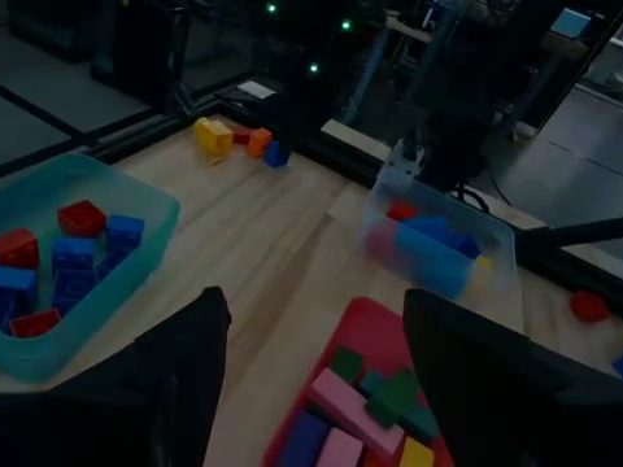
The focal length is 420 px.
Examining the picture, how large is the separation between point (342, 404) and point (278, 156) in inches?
15.09

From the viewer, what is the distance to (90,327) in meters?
0.310

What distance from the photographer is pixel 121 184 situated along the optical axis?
0.385m

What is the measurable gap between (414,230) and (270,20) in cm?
27.9

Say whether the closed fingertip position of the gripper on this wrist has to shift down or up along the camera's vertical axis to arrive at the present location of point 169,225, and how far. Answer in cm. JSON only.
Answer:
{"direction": "up", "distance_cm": 2.8}

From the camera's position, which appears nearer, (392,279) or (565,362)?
(565,362)

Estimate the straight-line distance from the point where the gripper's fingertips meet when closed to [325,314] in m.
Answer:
0.324

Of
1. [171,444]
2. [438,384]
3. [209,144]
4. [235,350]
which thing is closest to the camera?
[171,444]

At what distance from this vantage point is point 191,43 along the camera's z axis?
129.77 inches

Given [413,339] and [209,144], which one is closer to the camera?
[413,339]

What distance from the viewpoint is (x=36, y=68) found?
226.9 centimetres

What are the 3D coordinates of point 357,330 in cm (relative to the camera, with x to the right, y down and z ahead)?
(4.0, 8.6, 37.8)

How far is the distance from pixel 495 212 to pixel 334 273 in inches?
14.94

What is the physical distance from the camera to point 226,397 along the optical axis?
1.065 ft

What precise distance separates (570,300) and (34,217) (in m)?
0.656

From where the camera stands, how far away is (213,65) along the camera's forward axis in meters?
3.106

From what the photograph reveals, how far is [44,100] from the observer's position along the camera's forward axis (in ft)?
6.747

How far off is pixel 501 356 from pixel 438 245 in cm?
42.3

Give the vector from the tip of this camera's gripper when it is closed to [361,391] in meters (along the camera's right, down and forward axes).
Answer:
(0.039, 0.113, 0.247)

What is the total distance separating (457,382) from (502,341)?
0.041ft

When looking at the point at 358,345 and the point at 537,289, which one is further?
the point at 537,289

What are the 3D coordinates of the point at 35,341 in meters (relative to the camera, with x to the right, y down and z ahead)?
(-0.167, 0.066, 0.241)

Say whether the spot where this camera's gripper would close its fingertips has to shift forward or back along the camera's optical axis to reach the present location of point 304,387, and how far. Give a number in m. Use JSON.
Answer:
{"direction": "forward", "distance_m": 0.215}

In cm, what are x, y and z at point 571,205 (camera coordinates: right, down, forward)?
(184.5, -19.8, 310.8)

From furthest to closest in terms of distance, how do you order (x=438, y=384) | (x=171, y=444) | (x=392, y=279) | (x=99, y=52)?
1. (x=99, y=52)
2. (x=392, y=279)
3. (x=438, y=384)
4. (x=171, y=444)

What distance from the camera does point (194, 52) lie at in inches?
125.21

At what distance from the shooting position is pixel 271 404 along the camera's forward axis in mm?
334
